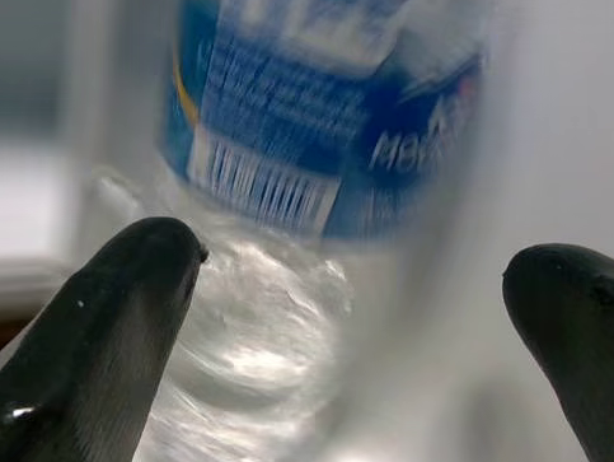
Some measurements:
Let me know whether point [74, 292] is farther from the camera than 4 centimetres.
yes
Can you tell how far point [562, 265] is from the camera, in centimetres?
8.4 centimetres
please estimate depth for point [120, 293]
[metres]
0.069 metres
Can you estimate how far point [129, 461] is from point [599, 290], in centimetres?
7.4 centimetres
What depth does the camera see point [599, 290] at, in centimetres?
7.4 centimetres
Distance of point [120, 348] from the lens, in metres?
0.067 metres
